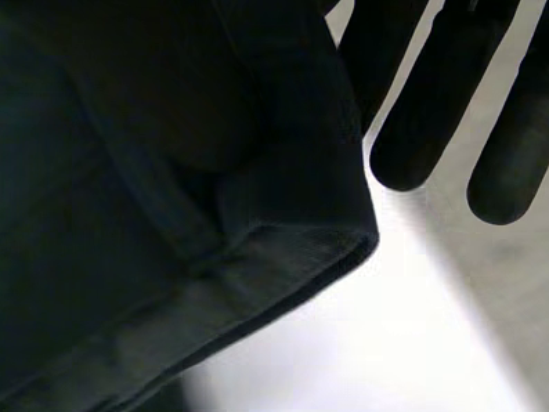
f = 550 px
[request] Estimate how far from the lens the spot at pixel x=487, y=263 is.
1: 43 centimetres
2: 62 centimetres
[reply] 2
[request] The spot at pixel x=458, y=303: less than 50 centimetres from camera?
1: Yes
2: No
[reply] 2
[request] Give me the depth of the spot at pixel x=372, y=284.
1: 29 centimetres
2: 9 centimetres
3: 17 centimetres
4: 52 centimetres
[reply] 4
[request] Next, the distance between the spot at pixel x=487, y=263 and the spot at pixel x=544, y=403.
1: 4 centimetres
2: 36 centimetres
3: 8 centimetres
4: 17 centimetres
[reply] 4
[request] Between the spot at pixel x=544, y=403 and the spot at pixel x=190, y=396, which is at greater depth?
1: the spot at pixel x=190, y=396
2: the spot at pixel x=544, y=403
[reply] 2
[request] camera to the spot at pixel x=350, y=293 longer than camera to the spot at pixel x=440, y=292?
1: No
2: Yes
[reply] 1
[request] How far is the spot at pixel x=440, y=292 from the spot at pixel x=458, y=303 in centimetres? A rough figure will do.
[reply] 4 centimetres
[request] Now find how far the spot at pixel x=190, y=396 is from the spot at pixel x=350, y=293.
1: 8 centimetres
2: 13 centimetres
3: 21 centimetres
[reply] 3
